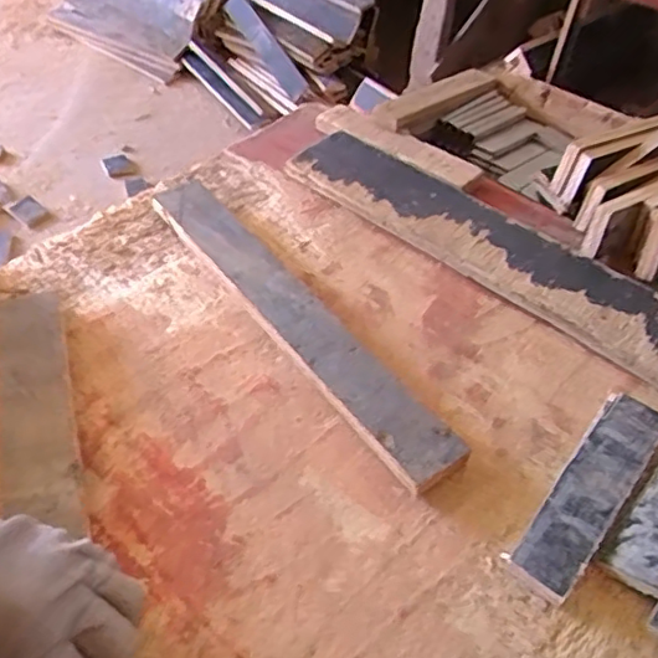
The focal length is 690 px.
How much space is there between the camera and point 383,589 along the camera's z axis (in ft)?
1.364

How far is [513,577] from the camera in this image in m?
0.421

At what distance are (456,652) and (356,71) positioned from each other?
1591 millimetres

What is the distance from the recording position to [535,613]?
0.411m

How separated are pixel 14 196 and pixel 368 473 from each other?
144.8 cm

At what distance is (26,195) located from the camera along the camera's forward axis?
1624 millimetres

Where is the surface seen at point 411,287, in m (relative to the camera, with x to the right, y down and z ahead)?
(0.070, -0.035, 0.591)

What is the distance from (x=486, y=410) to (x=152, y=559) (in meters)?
0.251

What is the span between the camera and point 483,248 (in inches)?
23.95

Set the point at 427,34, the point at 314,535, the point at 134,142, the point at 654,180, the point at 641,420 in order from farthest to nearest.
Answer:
1. the point at 134,142
2. the point at 427,34
3. the point at 654,180
4. the point at 641,420
5. the point at 314,535

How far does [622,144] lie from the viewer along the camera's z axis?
26.57 inches

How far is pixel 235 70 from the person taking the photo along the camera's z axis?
186.1cm

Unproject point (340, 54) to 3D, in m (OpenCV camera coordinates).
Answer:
(0.029, -0.683, 1.735)

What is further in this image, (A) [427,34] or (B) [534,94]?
(A) [427,34]

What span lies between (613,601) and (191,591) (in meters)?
0.252

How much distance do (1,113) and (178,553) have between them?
68.91 inches

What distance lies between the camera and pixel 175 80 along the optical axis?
1.913 metres

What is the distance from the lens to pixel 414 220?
2.080 ft

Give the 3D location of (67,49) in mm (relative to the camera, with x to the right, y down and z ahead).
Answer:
(-760, -814, 2010)

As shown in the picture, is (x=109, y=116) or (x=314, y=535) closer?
(x=314, y=535)

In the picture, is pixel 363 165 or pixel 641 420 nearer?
pixel 641 420

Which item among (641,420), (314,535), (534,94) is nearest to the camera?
(314,535)

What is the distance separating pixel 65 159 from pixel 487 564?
159.2 cm
